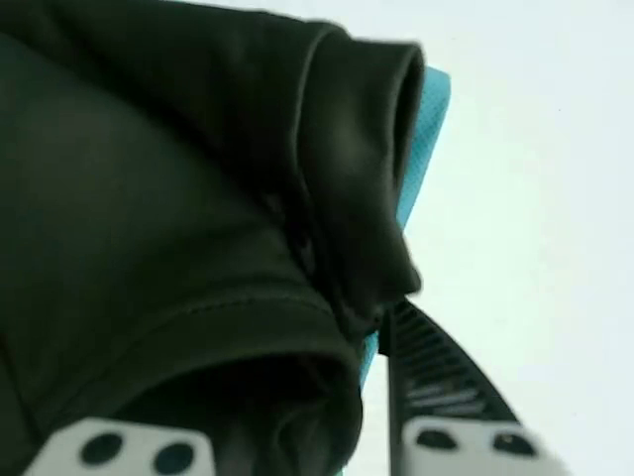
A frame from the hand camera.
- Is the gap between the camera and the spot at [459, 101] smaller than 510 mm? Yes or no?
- Yes
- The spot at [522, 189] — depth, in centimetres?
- Maybe 22.9 cm.
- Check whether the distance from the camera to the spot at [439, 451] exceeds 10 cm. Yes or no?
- No
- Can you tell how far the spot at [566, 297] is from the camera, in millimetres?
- Close to 232 mm.
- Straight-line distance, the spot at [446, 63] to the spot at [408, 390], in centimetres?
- Straight line: 17.8 cm.
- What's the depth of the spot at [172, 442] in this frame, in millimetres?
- Maybe 74 mm.
